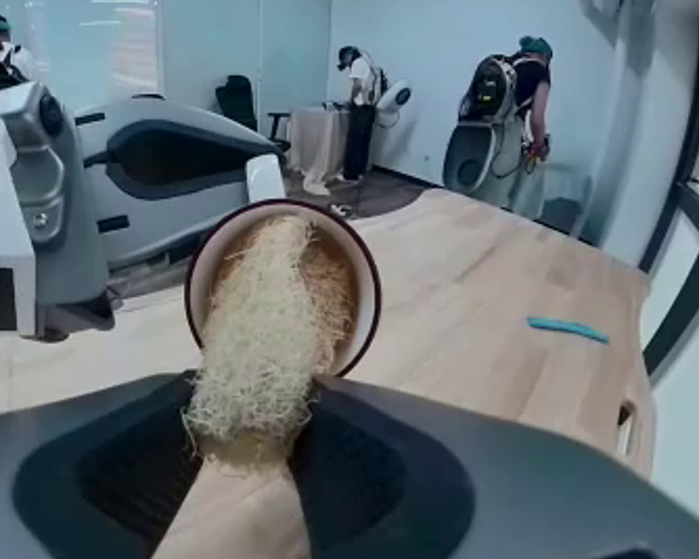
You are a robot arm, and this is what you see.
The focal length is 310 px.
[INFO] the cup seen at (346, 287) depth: 13.8 cm
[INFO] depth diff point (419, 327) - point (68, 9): -64.4 cm
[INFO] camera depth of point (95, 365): 34.8 cm
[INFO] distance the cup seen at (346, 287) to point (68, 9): 308.7 cm
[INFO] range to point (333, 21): 319.1 cm
